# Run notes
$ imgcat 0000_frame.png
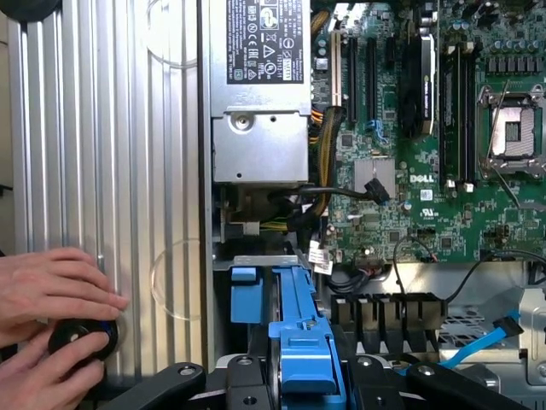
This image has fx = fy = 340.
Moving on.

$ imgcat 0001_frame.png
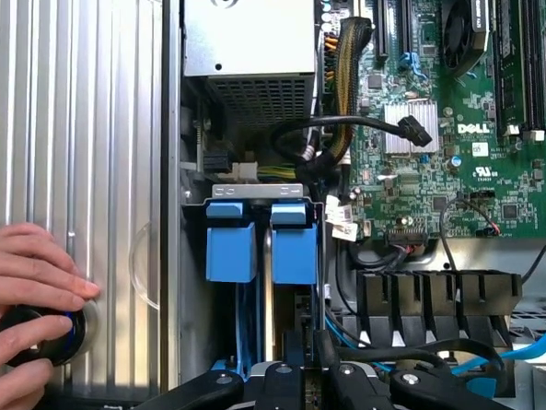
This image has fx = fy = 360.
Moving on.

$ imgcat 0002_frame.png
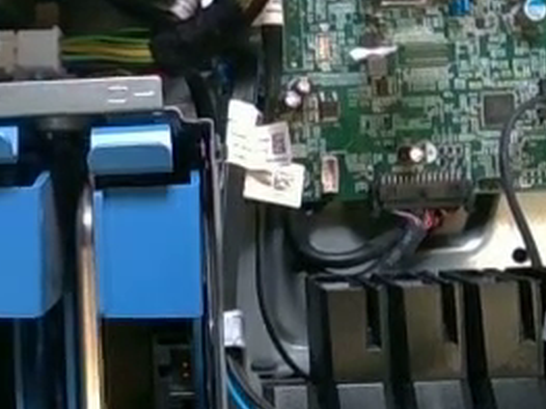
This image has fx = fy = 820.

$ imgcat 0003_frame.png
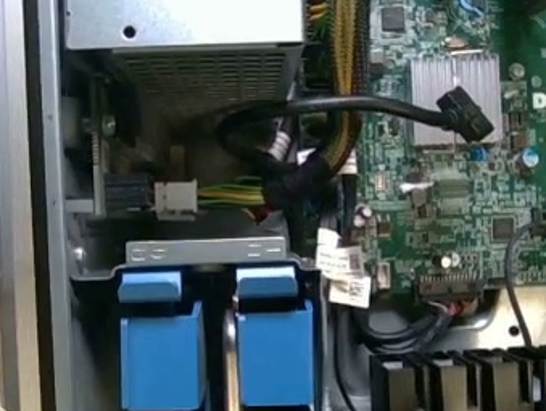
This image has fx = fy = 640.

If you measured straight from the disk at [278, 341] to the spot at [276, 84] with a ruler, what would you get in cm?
8.7 centimeters
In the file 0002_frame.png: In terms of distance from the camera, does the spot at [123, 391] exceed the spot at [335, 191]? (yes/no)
no
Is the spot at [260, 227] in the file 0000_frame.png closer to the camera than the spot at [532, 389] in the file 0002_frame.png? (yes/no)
no
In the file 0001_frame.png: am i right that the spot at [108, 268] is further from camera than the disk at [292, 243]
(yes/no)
yes
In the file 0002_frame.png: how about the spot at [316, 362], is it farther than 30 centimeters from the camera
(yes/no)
no
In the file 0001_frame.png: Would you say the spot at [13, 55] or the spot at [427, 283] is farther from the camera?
the spot at [13, 55]
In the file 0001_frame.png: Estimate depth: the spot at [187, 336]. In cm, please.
18.9 centimeters
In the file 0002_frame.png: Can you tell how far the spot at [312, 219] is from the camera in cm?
31.2 centimeters
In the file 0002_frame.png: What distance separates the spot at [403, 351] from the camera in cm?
23.3 centimeters
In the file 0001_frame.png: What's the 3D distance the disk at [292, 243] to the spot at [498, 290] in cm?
14.9 centimeters
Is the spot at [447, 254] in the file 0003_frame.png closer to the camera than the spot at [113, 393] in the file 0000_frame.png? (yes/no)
yes
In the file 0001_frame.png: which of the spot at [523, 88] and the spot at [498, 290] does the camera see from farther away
the spot at [523, 88]
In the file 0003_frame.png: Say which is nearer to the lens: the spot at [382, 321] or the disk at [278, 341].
the disk at [278, 341]
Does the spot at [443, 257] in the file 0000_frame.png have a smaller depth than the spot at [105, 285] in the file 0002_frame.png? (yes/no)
no
